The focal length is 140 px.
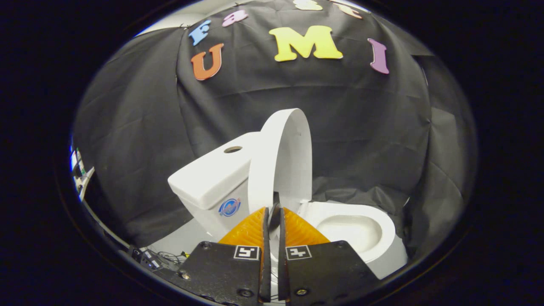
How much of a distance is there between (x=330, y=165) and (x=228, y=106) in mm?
907

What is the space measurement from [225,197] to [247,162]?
3.65 inches

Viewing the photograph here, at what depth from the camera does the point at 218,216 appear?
0.658ft

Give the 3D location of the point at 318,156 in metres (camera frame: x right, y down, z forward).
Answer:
(0.298, 0.009, 0.939)

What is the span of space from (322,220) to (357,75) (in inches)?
34.98

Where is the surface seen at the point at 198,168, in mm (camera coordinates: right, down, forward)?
(-159, 31, 249)

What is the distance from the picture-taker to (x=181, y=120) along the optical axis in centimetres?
93.8

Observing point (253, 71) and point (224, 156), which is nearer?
point (224, 156)

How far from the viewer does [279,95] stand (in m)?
0.789

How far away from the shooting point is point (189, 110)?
940 mm

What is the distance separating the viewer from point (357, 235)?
0.417m

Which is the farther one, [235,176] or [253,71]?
[253,71]

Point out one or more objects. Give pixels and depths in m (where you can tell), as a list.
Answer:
- toilet lid (282, 159)
- tank (212, 174): 0.221 m

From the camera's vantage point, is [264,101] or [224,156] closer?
[224,156]

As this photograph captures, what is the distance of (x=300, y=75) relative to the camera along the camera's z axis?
676 millimetres

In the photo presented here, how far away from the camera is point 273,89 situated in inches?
30.47

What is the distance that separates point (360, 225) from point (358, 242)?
0.096 metres

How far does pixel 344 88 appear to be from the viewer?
641 millimetres
